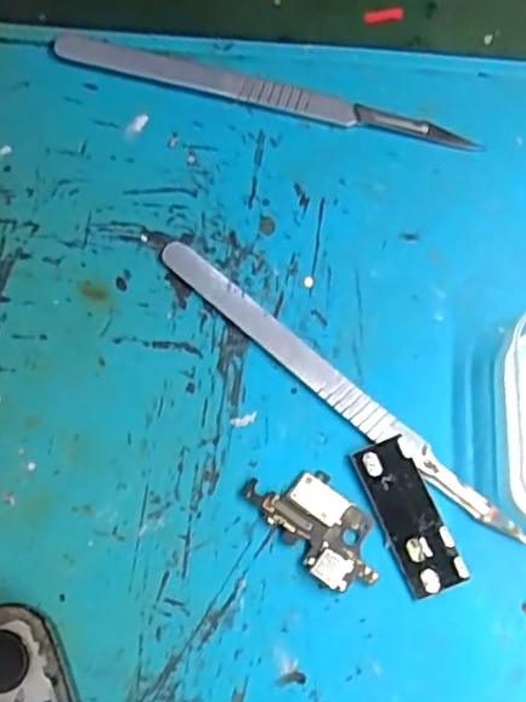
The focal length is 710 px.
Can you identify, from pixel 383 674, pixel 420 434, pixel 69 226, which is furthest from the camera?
pixel 69 226

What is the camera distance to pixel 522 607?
7.40 inches

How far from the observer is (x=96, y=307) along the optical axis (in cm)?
21.6

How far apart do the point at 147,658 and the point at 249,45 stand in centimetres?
19.1

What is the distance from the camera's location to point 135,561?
18.8 cm

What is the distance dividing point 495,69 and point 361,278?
0.084 meters

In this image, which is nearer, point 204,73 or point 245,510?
point 245,510

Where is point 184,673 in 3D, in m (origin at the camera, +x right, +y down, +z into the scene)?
(-0.021, 0.086, 0.178)

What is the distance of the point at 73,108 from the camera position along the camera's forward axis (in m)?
0.240

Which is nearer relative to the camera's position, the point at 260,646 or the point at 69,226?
the point at 260,646

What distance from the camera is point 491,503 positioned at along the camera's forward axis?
197mm

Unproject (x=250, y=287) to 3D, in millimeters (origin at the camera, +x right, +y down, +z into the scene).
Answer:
(-4, -18, 221)

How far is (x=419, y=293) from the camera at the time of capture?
22.1cm

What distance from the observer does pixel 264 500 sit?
19.5 cm

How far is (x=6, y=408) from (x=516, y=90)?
186mm

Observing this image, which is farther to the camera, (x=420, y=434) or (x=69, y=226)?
(x=69, y=226)

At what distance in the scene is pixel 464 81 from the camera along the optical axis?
0.817 feet

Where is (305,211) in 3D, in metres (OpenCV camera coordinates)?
(0.012, -0.040, 0.230)

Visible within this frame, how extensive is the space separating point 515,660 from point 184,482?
10.2cm

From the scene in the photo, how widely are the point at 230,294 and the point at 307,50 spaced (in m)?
0.088

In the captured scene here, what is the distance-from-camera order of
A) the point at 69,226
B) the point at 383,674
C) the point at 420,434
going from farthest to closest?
the point at 69,226 → the point at 420,434 → the point at 383,674

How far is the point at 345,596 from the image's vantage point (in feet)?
0.613

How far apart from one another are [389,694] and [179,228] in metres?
0.148
